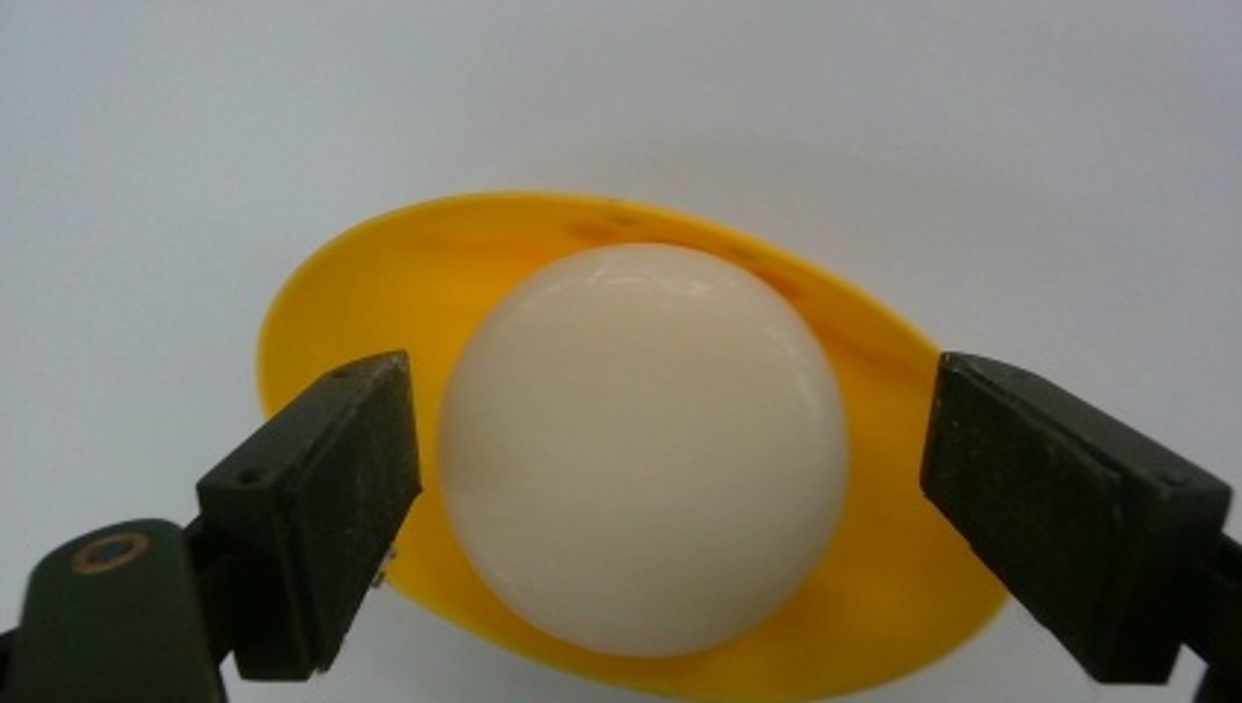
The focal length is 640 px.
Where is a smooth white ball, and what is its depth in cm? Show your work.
Pixel: (645, 452)
Opposite edges: (642, 244), (642, 654)
Span in the image = 654 - 244 = 410 px
Actual span ≈ 6.1 cm
Depth = focal length * actual span / span in the image = 640 * 6.1 / 410 = 9.5 cm
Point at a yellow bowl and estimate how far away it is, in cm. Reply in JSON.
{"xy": [402, 285], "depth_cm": 11.5}
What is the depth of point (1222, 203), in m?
0.137
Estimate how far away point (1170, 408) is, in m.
0.138
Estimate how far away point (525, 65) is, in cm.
15.5
